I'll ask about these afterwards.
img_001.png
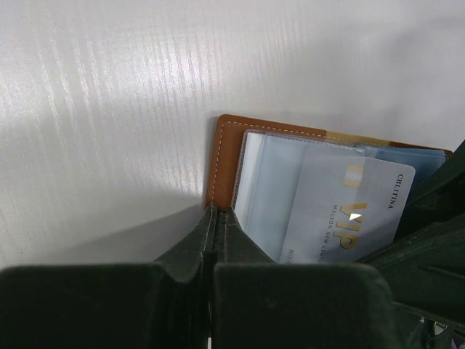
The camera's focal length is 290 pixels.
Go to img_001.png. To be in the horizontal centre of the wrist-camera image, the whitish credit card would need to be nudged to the left.
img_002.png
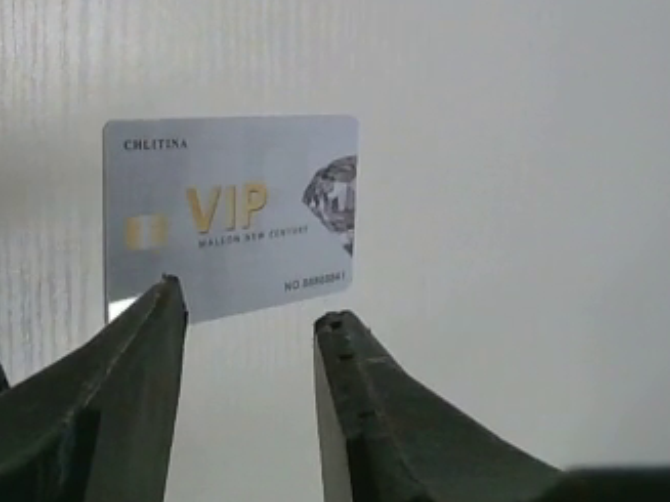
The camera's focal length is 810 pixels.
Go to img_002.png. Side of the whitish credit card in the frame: left.
